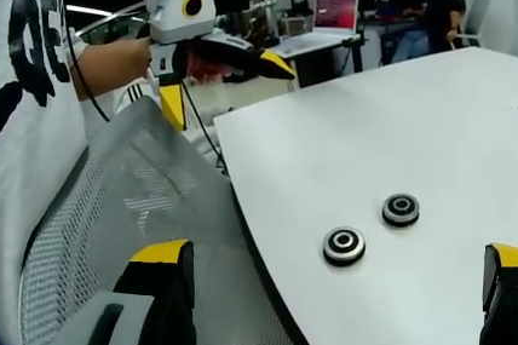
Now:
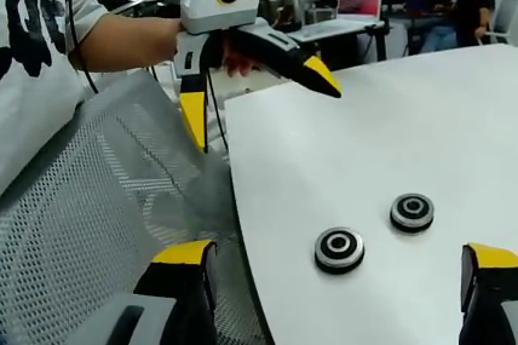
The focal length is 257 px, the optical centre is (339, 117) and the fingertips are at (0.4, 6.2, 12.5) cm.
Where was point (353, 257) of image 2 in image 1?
[356, 251]
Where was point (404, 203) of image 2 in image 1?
[394, 203]
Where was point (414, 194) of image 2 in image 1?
[402, 194]
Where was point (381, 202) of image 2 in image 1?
[373, 202]
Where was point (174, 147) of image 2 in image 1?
[182, 168]
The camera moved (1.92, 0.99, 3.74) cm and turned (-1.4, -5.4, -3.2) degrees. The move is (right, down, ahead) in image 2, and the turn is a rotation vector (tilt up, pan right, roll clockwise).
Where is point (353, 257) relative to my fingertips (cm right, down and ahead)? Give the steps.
Same point in image 1: (356, 251)
Lens distortion: significant, but it mostly cancels in the depth
With the camera's turn undone = (356, 251) rotated by (1.4, 5.4, 3.2) degrees = (373, 246)
Parallax in x = 373 - 353 = 20 px
Pixels from centre = 373 - 339 = 34 px
Depth = (focal length * move right - pixels from centre * move ahead) / parallax = (257 * 1.92 - 34 * 3.74) / 20 = (493.44 - 127.16) / 20 = 366.28 / 20 = 18.3 cm
Right of the camera ≈ 1.1 cm
Down from the camera ≈ 11.1 cm
From the fingertips = (right, down, depth) - fingertips = (1.1, 11.1, 18.3) - (0.4, 6.2, 12.5) = (0.7, 4.9, 5.8) cm
Would the fingertips close on that exact spot? no
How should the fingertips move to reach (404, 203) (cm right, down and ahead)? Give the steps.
Same point in image 1: (394, 203)
Lens distortion: too large to triangulate
Estimated depth ≈ 23.3 cm
Right of the camera ≈ 6.3 cm
Down from the camera ≈ 8.3 cm
From the fingertips = (right, down, depth) - fingertips = (6.3, 8.3, 23.3) - (0.4, 6.2, 12.5) = (5.9, 2.1, 10.8) cm
Would the fingertips close on that exact spot? no
